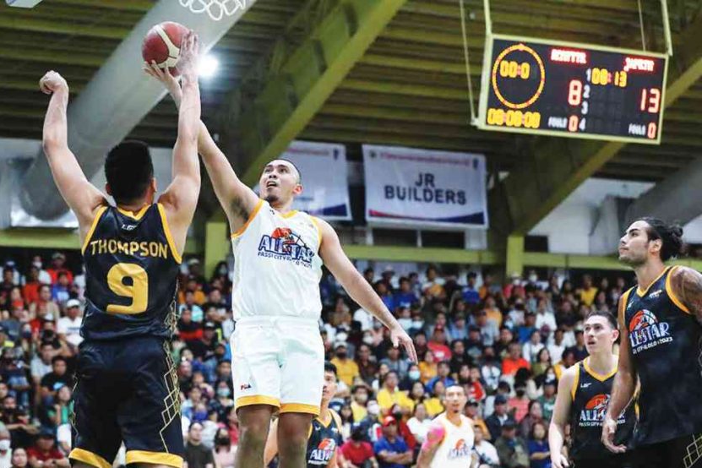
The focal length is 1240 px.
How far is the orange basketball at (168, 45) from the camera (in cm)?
668.8
